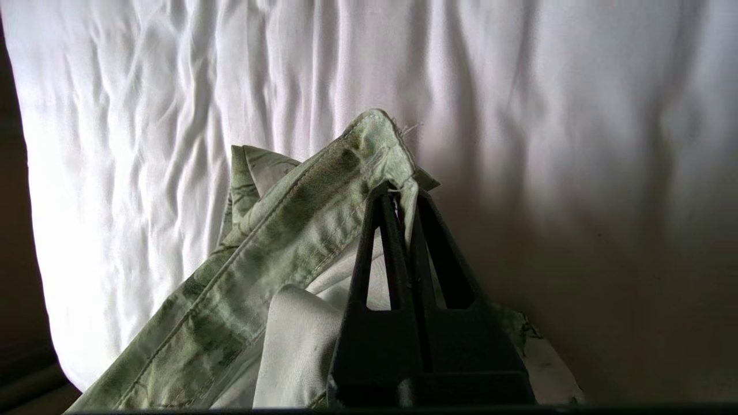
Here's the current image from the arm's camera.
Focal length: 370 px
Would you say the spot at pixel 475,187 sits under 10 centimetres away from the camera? no
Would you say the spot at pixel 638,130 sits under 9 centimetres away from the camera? no
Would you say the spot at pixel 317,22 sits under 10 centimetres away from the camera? no
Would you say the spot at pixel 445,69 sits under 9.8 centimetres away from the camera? no
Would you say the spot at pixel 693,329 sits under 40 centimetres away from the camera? yes
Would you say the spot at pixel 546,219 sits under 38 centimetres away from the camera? yes
